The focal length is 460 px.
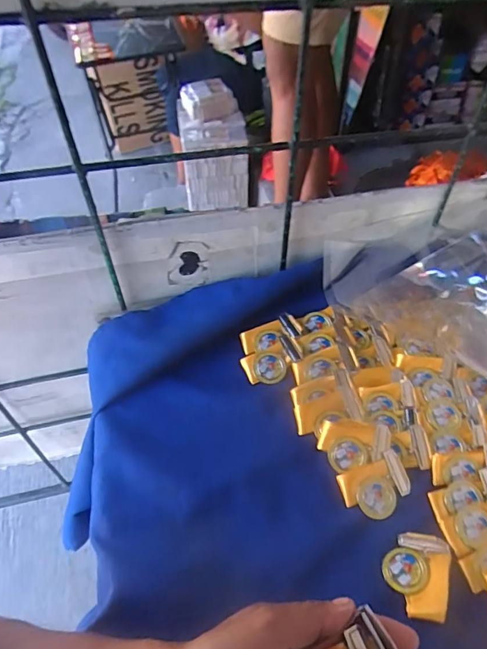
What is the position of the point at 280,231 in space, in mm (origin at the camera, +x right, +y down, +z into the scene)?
(47, -114, 581)

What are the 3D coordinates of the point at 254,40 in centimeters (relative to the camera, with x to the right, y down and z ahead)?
(4.4, -101.9, 175.0)

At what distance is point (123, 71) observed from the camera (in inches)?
81.94

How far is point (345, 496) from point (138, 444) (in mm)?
214

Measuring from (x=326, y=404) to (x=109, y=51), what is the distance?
1633 mm

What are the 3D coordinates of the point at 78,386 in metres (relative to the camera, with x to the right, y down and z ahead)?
(-0.253, 0.097, 0.717)

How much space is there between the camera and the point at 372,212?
1.918 ft

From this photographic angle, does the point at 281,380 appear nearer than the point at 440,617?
No

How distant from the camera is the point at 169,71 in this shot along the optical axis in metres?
2.007

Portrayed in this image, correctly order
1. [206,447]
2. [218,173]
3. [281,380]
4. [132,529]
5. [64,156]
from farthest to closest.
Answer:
[64,156] → [218,173] → [281,380] → [206,447] → [132,529]

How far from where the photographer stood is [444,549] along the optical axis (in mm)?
390

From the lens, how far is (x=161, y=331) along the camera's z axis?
53.8cm

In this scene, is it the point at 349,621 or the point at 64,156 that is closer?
the point at 349,621

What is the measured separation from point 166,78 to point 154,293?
1747 mm

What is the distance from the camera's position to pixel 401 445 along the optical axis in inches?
17.85

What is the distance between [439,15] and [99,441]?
5.006ft

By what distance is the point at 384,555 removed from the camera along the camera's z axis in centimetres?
39.4

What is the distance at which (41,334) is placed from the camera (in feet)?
2.035

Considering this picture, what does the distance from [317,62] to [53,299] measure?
2.955ft

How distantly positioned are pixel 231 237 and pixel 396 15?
3.915 feet

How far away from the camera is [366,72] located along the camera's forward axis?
5.206ft

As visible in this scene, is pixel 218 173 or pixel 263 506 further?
pixel 218 173

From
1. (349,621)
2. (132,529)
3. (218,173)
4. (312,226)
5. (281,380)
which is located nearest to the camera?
(349,621)
